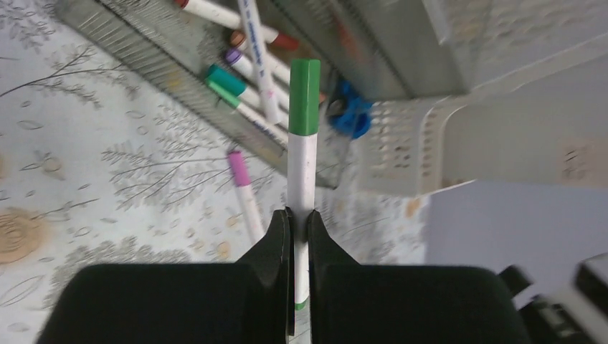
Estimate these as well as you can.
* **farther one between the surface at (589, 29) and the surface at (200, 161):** surface at (589, 29)
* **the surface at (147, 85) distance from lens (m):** 0.213
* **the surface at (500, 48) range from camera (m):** 0.325
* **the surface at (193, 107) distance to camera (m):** 0.239
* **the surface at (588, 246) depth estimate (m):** 0.576
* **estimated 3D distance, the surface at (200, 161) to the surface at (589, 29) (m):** 0.411
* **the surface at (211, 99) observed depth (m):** 0.250
